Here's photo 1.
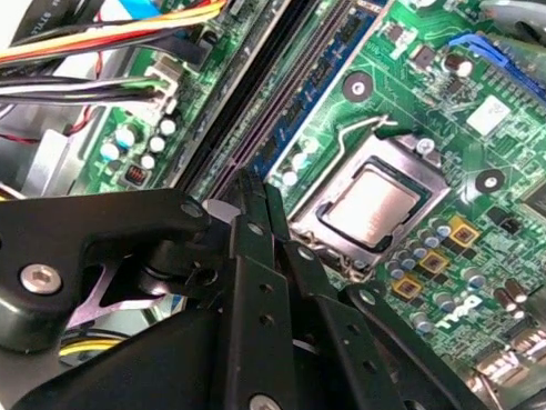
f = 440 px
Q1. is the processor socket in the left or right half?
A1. right

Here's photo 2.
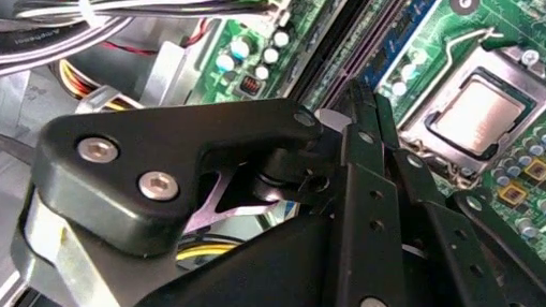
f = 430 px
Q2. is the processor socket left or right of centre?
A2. right

